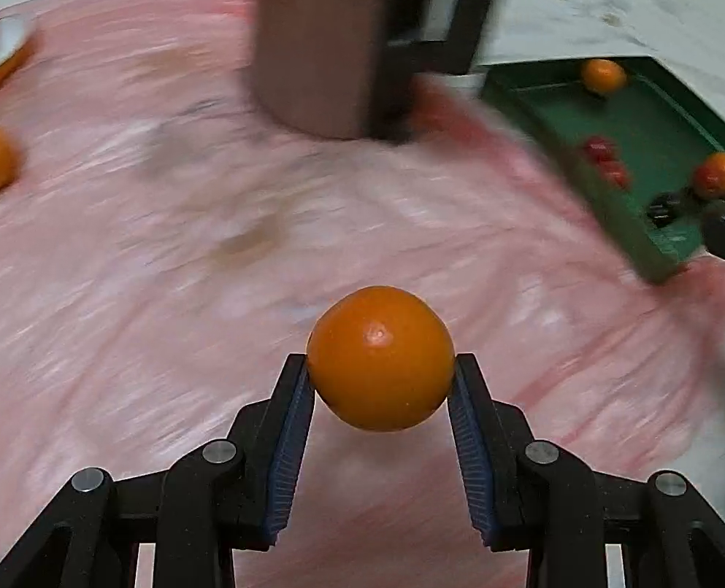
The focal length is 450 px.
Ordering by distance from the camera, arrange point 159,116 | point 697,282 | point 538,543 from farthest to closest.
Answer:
1. point 159,116
2. point 697,282
3. point 538,543

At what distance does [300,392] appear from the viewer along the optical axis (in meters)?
0.104

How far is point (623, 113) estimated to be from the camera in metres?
0.372

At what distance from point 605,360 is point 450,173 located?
0.158 metres

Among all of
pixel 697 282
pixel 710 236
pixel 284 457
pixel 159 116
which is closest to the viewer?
pixel 284 457

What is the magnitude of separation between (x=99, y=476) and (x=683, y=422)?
26.1 cm

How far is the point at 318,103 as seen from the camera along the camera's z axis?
29.0cm

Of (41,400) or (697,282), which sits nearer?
(41,400)

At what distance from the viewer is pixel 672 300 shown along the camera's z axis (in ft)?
0.786

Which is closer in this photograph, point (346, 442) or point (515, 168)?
point (346, 442)

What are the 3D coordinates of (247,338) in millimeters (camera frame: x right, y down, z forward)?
(-54, 21, 208)

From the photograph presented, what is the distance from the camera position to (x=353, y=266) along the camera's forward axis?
0.783ft

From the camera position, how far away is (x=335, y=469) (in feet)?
0.583

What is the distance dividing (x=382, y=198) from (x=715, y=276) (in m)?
0.248

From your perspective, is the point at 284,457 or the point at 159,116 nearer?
the point at 284,457

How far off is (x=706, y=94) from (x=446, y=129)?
17.41 inches

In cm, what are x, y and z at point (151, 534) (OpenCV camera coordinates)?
(-3.9, 4.5, 6.8)

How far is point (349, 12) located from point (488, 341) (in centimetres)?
20.5

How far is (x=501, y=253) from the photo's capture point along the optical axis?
0.811 feet

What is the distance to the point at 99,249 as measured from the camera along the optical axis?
0.223 meters

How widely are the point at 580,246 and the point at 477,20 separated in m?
0.152

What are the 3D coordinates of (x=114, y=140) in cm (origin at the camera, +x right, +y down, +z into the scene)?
(-17.5, -10.3, 26.6)

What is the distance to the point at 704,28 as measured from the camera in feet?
1.592
